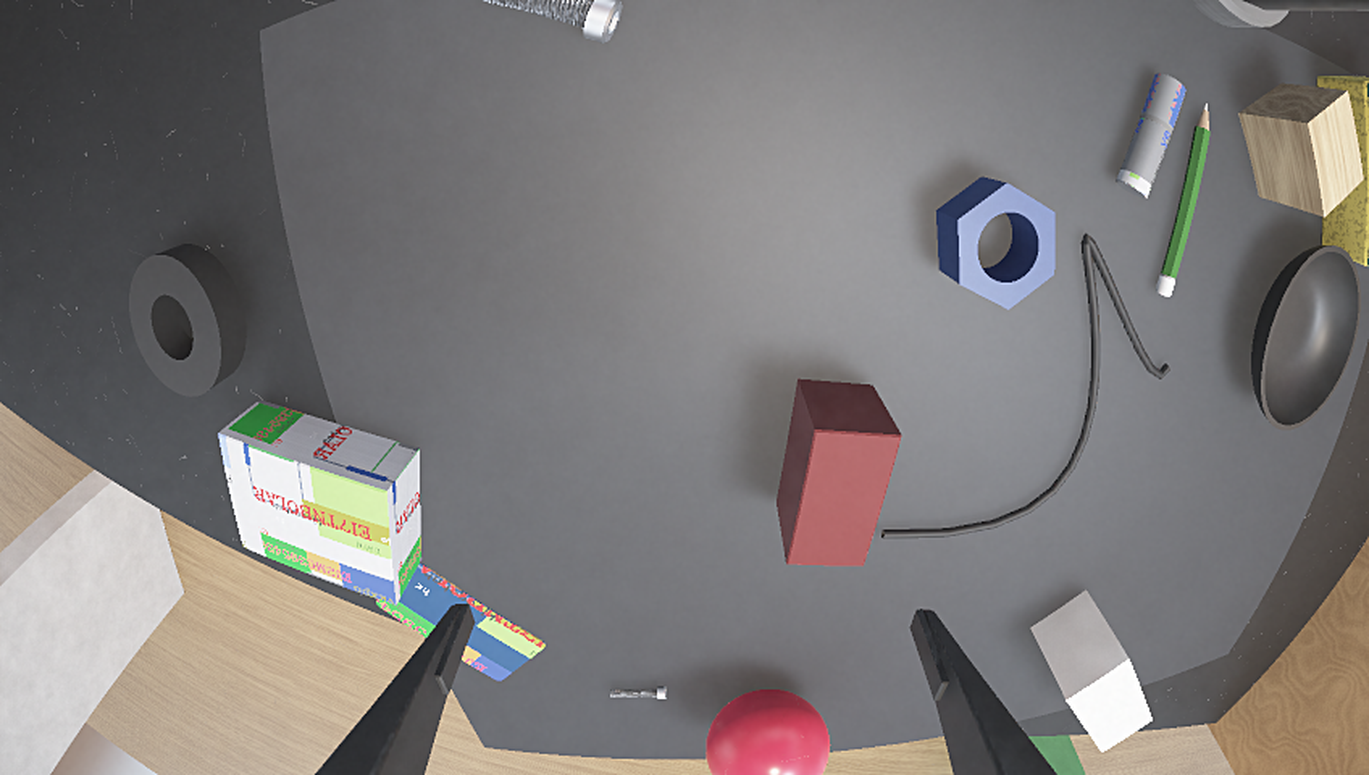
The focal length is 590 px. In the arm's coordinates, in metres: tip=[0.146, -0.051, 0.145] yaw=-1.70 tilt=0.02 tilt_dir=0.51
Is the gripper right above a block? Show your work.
Block: pixel (835, 472)
Going straight down, the gripper lands at: (698, 380)
Offset right in the image ≈ 0.045 m
Offset up in the image ≈ -0.015 m
Image right, in the arm's axes = (cos(yaw), sin(yaw)) = (cos(-1.70), sin(-1.70)) = (-0.129, -0.992)
Image up, in the arm's axes = (-sin(yaw), cos(yaw)) = (0.992, -0.129)
Move = offset right × image right + offset up × image up = 0.045 × (-0.129, -0.992) + (-0.015) × (0.992, -0.129) = (-0.021, -0.043) m
New position = tip + move = (0.146, -0.051) + (-0.021, -0.043) = (0.125, -0.094) m
Length of the move = √((-0.021)² + (-0.043)²) = 0.048 m
Lined up (within 0.02 m)? 0.048 ≥ 0.02, so no
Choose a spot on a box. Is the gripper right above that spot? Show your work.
Box: pixel (325, 498)
Going straight down, the gripper lands at: (698, 380)
Offset right in the image ≈ -0.153 m
Offset up in the image ≈ -0.041 m
Image right, in the arm's axes = (cos(yaw), sin(yaw)) = (cos(-1.70), sin(-1.70)) = (-0.129, -0.992)
Image up, in the arm's axes = (-sin(yaw), cos(yaw)) = (0.992, -0.129)
Move = offset right × image right + offset up × image up = -0.153 × (-0.129, -0.992) + (-0.041) × (0.992, -0.129) = (-0.021, 0.157) m
New position = tip + move = (0.146, -0.051) + (-0.021, 0.157) = (0.125, 0.106) m
Length of the move = √((-0.021)² + 0.157²) = 0.158 m
Lined up (within 0.02 m)? 0.158 ≥ 0.02, so no
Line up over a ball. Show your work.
Ball: pixel (767, 737)
Going straight down, the gripper lands at: (698, 380)
Offset right in the image ≈ 0.037 m
Offset up in the image ≈ -0.170 m
Image right, in the arm's axes = (cos(yaw), sin(yaw)) = (cos(-1.70), sin(-1.70)) = (-0.129, -0.992)
Image up, in the arm's axes = (-sin(yaw), cos(yaw)) = (0.992, -0.129)
Move = offset right × image right + offset up × image up = 0.037 × (-0.129, -0.992) + (-0.170) × (0.992, -0.129) = (-0.173, -0.015) m
New position = tip + move = (0.146, -0.051) + (-0.173, -0.015) = (-0.027, -0.066) m
Length of the move = √((-0.173)² + (-0.015)²) = 0.174 m
Lined up before the move (within 0.02 m)? 0.174 ≥ 0.02, so no
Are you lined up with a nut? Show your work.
Nut: pixel (1022, 251)
Going straight down, the gripper lands at: (698, 380)
Offset right in the image ≈ 0.117 m
Offset up in the image ≈ 0.057 m
Image right, in the arm's axes = (cos(yaw), sin(yaw)) = (cos(-1.70), sin(-1.70)) = (-0.129, -0.992)
Image up, in the arm's axes = (-sin(yaw), cos(yaw)) = (0.992, -0.129)
Move = offset right × image right + offset up × image up = 0.117 × (-0.129, -0.992) + 0.057 × (0.992, -0.129) = (0.041, -0.123) m
New position = tip + move = (0.146, -0.051) + (0.041, -0.123) = (0.187, -0.174) m
Length of the move = √(0.041² + (-0.123)²) = 0.130 m
Lined up (within 0.02 m)? 0.130 ≥ 0.02, so no
